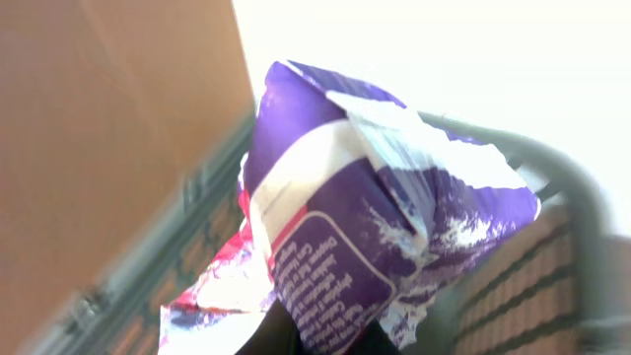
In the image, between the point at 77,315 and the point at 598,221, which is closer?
the point at 77,315

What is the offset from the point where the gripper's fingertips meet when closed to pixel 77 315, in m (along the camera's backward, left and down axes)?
(-0.091, 0.140, 0.047)

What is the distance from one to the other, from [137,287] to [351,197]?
0.211m

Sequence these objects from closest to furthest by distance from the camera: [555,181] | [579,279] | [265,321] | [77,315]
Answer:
[265,321]
[77,315]
[579,279]
[555,181]

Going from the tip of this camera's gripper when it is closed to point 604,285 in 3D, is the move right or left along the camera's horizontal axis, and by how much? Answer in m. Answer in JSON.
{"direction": "right", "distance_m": 0.182}

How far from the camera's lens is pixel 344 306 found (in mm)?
61

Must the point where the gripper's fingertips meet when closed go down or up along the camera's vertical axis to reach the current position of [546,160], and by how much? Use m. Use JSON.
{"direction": "up", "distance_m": 0.049}

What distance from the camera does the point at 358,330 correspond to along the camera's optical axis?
60 millimetres

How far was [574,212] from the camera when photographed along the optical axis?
0.244m

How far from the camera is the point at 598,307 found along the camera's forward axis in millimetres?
196

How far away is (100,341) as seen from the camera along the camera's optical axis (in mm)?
196

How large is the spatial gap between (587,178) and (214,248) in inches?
12.38

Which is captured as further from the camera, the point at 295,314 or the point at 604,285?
the point at 604,285

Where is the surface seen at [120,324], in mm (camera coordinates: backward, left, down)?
(-207, 129, 96)

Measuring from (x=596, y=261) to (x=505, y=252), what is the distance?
0.111m

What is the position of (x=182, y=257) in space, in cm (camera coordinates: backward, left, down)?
(-24.9, 10.5, 6.2)

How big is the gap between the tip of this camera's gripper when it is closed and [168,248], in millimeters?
179

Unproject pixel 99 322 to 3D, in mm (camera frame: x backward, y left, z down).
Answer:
(-197, 136, 90)

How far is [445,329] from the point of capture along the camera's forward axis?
1.262 feet

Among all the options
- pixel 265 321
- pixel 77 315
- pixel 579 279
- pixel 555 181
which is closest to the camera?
pixel 265 321

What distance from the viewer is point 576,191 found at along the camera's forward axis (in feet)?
0.817

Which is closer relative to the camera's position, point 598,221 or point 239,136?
point 598,221

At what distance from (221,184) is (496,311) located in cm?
28.3

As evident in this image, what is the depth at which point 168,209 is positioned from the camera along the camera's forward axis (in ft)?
0.820

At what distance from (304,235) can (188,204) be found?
0.219 m

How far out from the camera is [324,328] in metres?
0.063

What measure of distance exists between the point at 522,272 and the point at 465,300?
4.50 inches
